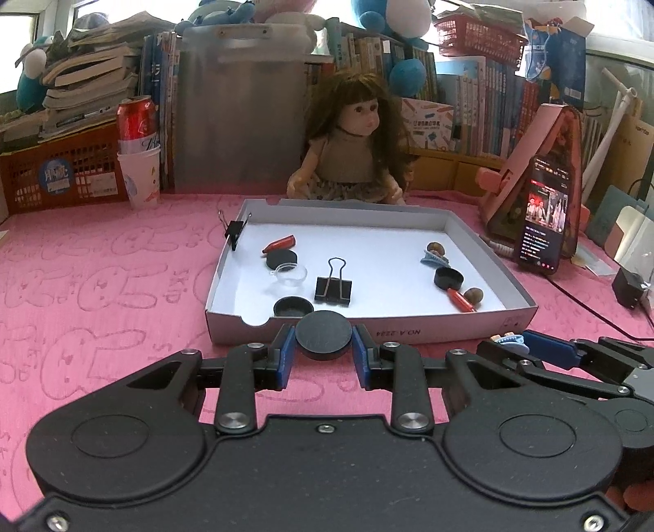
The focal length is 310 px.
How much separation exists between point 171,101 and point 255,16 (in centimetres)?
25.3

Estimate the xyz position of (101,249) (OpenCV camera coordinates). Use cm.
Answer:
(-29.7, -1.2, 32.5)

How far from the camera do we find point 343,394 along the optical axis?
200 millimetres

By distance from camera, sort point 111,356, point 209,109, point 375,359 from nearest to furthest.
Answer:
point 375,359 → point 111,356 → point 209,109

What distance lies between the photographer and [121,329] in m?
0.222

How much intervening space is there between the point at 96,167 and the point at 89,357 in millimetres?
410

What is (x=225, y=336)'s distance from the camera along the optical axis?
0.220 metres

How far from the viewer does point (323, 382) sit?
208 mm

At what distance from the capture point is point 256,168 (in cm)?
51.3

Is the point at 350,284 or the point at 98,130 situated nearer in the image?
the point at 350,284

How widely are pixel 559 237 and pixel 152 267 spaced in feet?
1.783

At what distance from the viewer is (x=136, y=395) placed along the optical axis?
0.061 meters

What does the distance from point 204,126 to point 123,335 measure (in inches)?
15.38

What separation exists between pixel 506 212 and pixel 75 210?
759mm

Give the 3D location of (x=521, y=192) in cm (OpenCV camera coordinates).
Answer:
(30.9, -10.3, 40.2)

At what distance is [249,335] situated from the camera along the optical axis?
0.723 ft

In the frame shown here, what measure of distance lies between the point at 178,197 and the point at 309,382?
0.410 meters

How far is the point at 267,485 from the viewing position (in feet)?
0.136

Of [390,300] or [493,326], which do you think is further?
[390,300]

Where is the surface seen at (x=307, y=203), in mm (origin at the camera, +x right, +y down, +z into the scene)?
(-25, -75, 412)

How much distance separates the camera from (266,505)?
37mm

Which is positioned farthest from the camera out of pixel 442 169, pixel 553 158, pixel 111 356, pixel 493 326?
pixel 442 169

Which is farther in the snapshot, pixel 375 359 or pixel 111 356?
pixel 111 356
